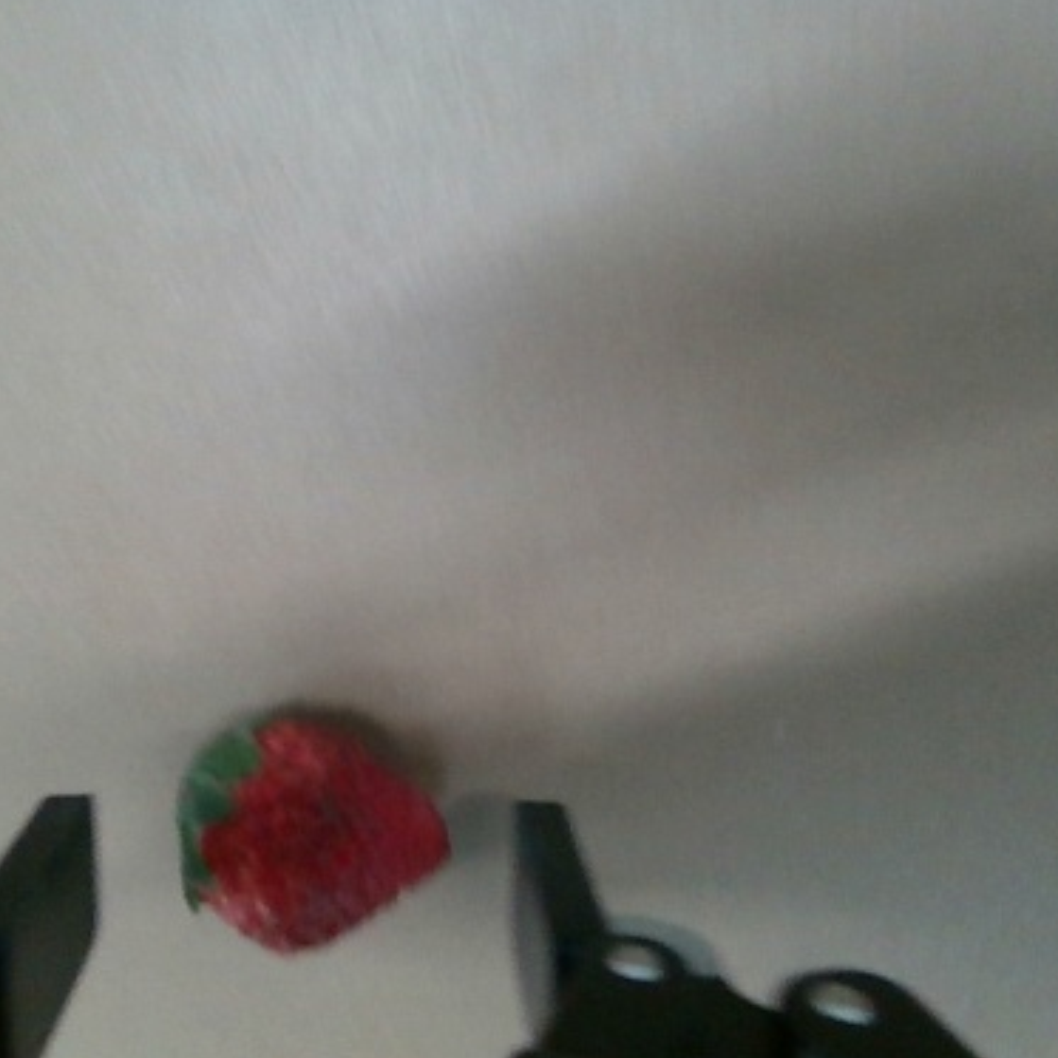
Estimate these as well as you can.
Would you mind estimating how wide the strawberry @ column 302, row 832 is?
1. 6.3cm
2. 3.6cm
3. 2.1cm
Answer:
2
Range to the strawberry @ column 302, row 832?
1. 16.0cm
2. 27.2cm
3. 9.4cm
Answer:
1
